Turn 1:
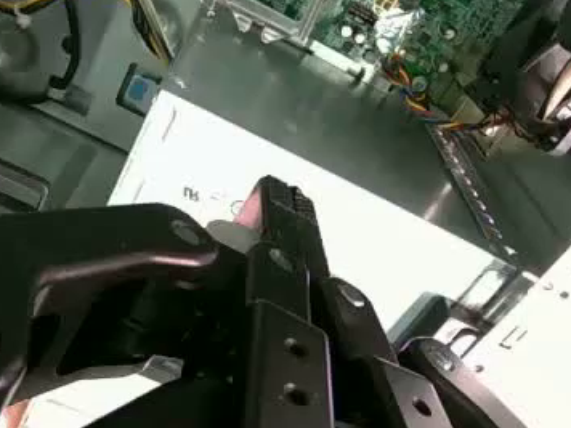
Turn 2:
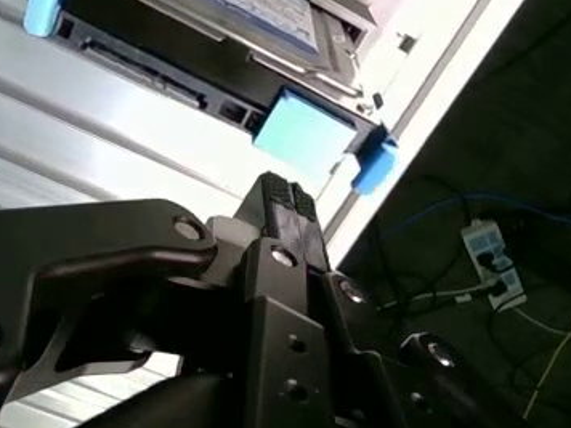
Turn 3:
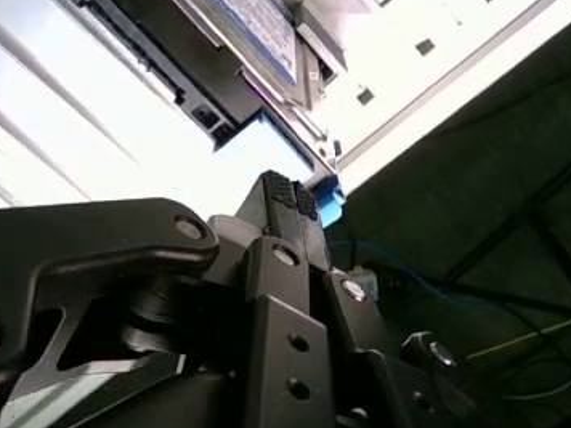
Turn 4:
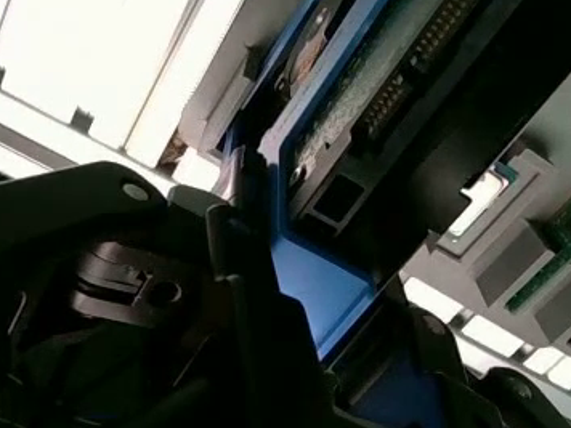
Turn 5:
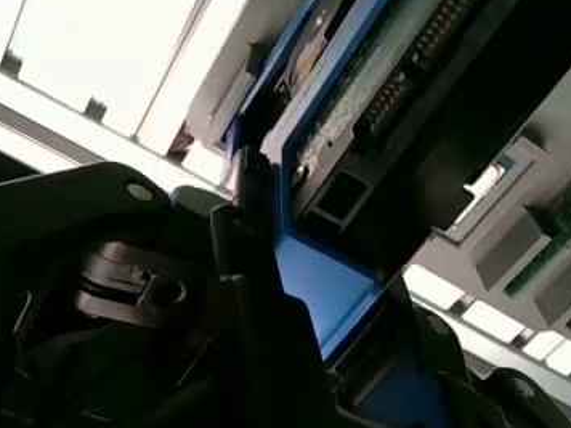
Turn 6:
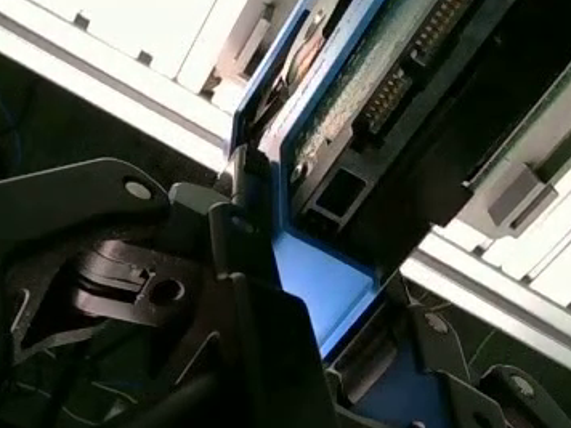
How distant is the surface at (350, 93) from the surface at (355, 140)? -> 0.7 inches
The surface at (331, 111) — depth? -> 5.8 inches
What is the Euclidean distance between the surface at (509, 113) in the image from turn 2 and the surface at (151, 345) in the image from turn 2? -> 48.1 inches
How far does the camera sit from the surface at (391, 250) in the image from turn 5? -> 5.2 inches
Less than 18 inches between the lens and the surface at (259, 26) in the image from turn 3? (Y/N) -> Y
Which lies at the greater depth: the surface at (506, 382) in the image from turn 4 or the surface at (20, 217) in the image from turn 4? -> the surface at (506, 382) in the image from turn 4
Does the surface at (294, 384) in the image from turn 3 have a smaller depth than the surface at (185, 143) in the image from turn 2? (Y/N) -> Y
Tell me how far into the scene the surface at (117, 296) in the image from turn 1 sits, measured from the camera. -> 4.0 inches
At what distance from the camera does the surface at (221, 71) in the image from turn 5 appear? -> 10.5 inches
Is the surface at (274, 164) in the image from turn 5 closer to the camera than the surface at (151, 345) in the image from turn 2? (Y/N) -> N
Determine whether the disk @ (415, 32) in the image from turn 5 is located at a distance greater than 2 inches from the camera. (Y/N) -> Y
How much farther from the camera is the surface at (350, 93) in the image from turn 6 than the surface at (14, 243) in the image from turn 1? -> 2.1 inches
